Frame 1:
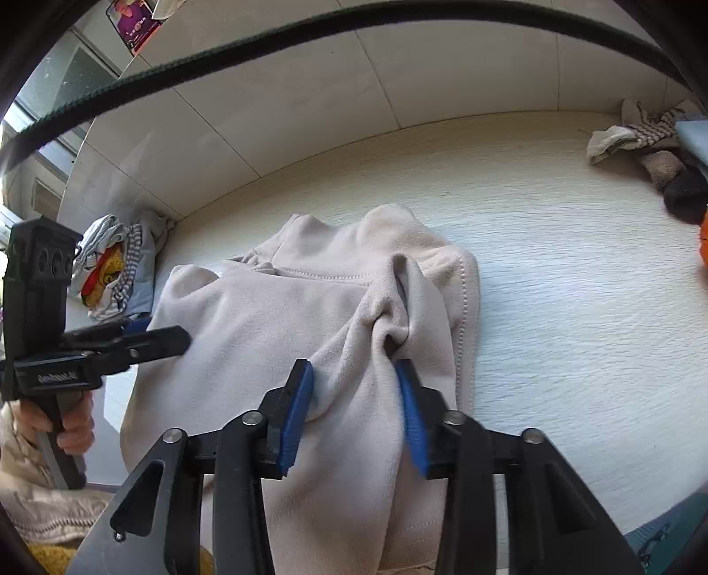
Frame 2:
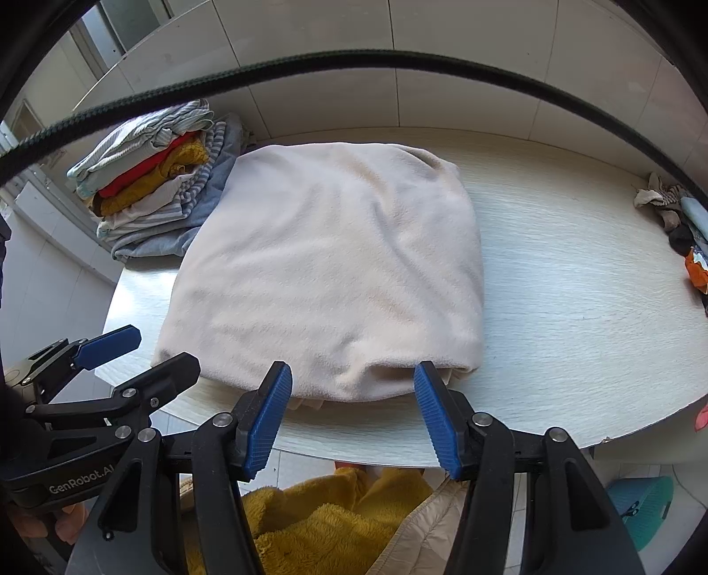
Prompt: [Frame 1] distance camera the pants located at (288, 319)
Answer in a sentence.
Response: Looking through the camera, the pants located at (288, 319) are about 14.6 cm away.

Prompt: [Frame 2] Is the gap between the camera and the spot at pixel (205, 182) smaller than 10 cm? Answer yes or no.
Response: No

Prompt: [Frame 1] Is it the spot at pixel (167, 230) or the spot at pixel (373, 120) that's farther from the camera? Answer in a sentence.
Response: Out of the spot at pixel (167, 230) and the spot at pixel (373, 120), the one further from the camera is the spot at pixel (167, 230).

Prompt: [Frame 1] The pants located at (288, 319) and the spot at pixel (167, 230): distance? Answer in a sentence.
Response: In the real scene, the pants located at (288, 319) and the spot at pixel (167, 230) are separated by 41.2 cm, point to point.

